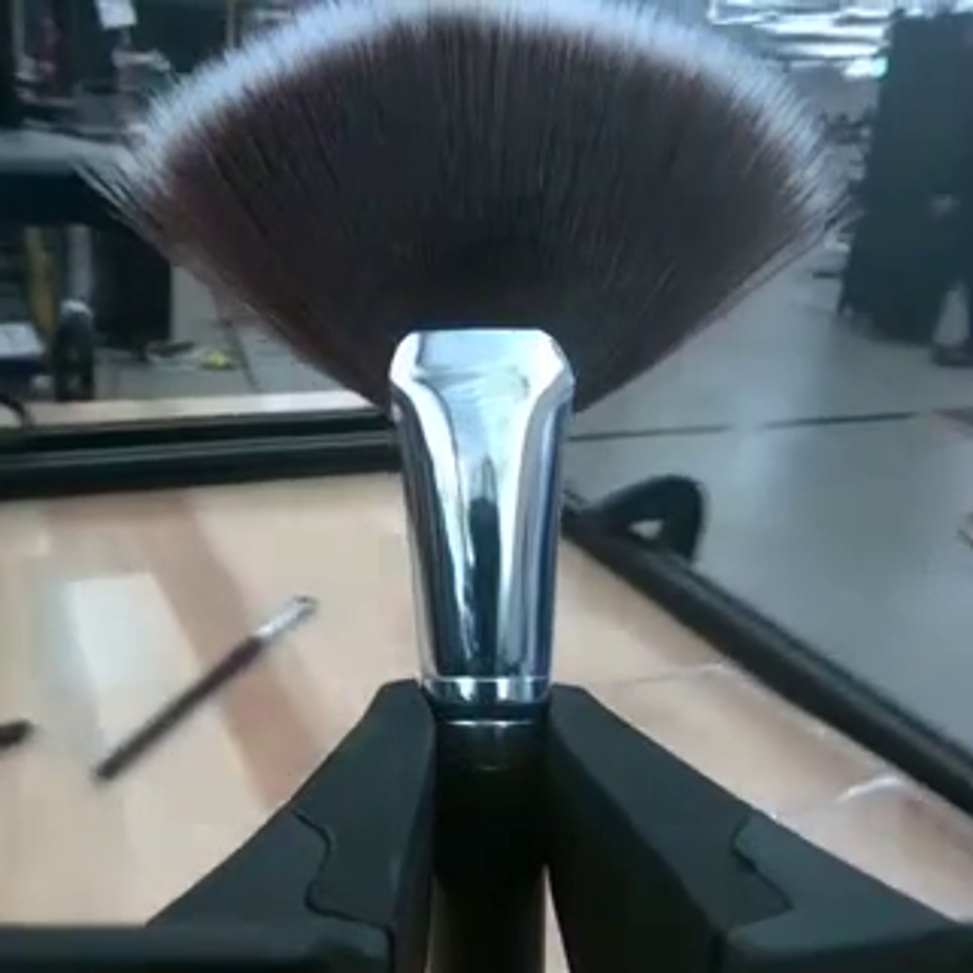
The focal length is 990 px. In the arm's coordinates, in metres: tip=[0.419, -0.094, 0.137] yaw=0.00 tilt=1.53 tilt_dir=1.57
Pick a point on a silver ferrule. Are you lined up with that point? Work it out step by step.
Silver ferrule: pixel (480, 380)
Where the gripper would land if lowered vertically: (486, 717)
Gap right in the picture ≈ -0.007 m
Gap up in the picture ≈ 0.001 m
Picture right, in the arm's axes = (cos(yaw), sin(yaw)) = (cos(0.00), sin(0.00)) = (1.000, 0.000)
Picture up, in the arm's axes = (-sin(yaw), cos(yaw)) = (0.000, 1.000)
Move = gap right × picture right + gap up × picture up = -0.007 × (1.000, 0.000) + 0.001 × (0.000, 1.000) = (-0.007, 0.001) m
New position = tip + move = (0.419, -0.094) + (-0.007, 0.001) = (0.412, -0.093) m
Distance to move = √((-0.007)² + 0.001²) = 0.007 m
Lined up (within 0.02 m)? 0.007 < 0.02, so yes
